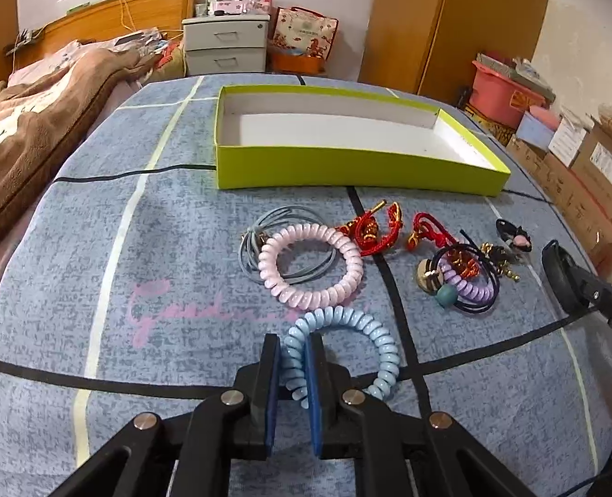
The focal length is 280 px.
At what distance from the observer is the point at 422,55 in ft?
2.862

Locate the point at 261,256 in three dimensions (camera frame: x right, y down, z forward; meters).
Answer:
(-0.023, 0.004, 0.147)

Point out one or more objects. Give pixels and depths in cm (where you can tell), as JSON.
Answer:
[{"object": "brown blanket", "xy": [3, 145]}, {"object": "small black clip", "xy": [512, 235], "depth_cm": 20.4}, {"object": "lime green tray", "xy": [355, 168], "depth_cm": 19.5}, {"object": "light blue spiral hair tie", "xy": [380, 344]}, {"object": "pink spiral hair tie", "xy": [311, 271]}]

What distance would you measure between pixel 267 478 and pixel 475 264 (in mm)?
172

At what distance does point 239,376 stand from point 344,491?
6.4cm

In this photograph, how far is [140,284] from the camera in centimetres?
13.0

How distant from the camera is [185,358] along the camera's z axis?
11.0cm

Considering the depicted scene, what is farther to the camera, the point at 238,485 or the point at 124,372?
the point at 124,372

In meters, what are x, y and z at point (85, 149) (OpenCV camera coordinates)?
(-0.219, -0.106, 0.211)

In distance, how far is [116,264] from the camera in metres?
0.135

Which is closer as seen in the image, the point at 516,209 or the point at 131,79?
the point at 516,209

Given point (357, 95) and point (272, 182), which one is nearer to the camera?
point (272, 182)

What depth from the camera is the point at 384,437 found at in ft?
0.192

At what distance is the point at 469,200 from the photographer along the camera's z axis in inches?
9.19

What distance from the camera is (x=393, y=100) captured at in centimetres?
30.4

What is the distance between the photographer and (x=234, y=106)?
0.272 meters

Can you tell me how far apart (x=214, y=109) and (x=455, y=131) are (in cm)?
28.9

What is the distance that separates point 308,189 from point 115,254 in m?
0.135
